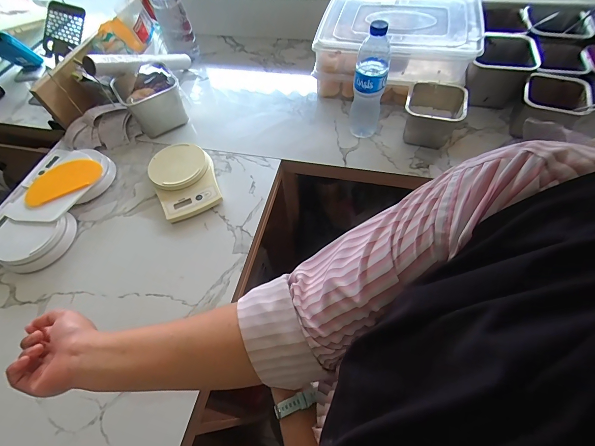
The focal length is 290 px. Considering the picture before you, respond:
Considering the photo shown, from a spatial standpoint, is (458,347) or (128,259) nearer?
(458,347)

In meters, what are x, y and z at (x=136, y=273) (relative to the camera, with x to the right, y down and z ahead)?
(-0.307, 0.095, 0.558)

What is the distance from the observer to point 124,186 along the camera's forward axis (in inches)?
26.43

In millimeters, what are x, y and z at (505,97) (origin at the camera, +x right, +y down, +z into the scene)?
(483, -292, 680)

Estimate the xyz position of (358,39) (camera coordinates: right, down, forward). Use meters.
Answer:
(0.141, -0.425, 0.681)

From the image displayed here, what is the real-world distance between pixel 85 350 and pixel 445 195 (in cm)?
35.7

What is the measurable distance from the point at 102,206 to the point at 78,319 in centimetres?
40.0

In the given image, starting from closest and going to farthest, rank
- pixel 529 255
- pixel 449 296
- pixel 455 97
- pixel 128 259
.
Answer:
1. pixel 529 255
2. pixel 449 296
3. pixel 128 259
4. pixel 455 97

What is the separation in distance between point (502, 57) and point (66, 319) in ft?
3.384

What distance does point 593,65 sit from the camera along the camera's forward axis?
2.101ft

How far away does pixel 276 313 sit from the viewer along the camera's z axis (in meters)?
0.297

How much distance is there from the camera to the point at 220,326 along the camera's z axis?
297mm

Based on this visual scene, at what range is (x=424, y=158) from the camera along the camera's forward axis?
654 mm

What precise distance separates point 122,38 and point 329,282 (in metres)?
0.907

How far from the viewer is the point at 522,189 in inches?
7.11

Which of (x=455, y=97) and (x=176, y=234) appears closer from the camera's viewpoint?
(x=176, y=234)

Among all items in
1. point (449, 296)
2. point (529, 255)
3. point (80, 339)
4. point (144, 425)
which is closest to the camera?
point (529, 255)

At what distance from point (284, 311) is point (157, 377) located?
139 mm

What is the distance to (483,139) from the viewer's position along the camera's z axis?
67.6 centimetres

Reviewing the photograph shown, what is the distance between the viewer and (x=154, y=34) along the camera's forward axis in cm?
85.4

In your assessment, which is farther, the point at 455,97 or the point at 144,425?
the point at 455,97

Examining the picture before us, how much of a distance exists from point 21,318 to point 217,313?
0.461 meters

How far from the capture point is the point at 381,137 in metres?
0.694
